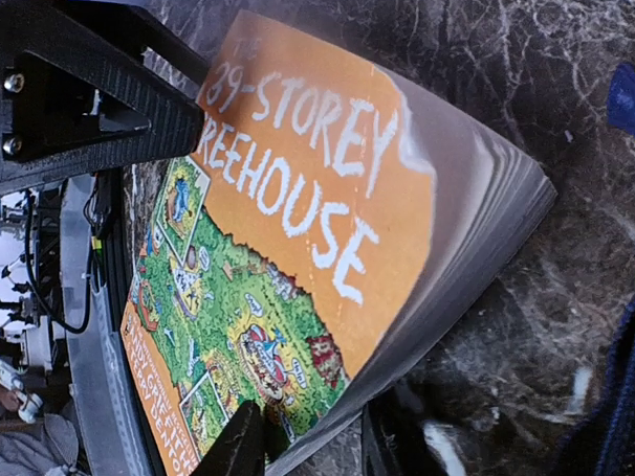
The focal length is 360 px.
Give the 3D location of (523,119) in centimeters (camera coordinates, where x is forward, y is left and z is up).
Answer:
(6.7, -4.5, 2.6)

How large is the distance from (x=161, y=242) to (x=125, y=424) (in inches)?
9.10

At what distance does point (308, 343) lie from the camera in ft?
0.263

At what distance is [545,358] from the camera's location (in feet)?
0.204

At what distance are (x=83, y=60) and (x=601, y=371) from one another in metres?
0.150

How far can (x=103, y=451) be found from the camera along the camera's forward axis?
14.48 inches

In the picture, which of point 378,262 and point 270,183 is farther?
point 270,183

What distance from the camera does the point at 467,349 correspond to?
75 mm

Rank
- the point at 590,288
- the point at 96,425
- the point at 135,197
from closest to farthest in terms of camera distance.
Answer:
1. the point at 590,288
2. the point at 135,197
3. the point at 96,425

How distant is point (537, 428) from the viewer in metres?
0.061

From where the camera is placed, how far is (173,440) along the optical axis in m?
0.140

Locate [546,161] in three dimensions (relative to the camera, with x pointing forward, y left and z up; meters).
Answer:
(0.064, -0.048, 0.016)

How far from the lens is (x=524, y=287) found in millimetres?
67

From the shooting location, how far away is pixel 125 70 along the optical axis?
8.6cm

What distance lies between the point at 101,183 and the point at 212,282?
0.287 m

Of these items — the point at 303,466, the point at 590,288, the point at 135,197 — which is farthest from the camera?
the point at 135,197

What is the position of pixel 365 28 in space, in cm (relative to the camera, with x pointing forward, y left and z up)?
(9.9, -1.5, 6.6)

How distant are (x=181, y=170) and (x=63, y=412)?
97.7 cm

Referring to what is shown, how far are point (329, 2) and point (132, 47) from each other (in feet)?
0.298

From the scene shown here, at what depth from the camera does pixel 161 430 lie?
5.89 inches

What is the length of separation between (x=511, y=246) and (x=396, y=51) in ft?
0.205

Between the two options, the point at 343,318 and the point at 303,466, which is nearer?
the point at 343,318

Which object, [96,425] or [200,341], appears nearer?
[200,341]
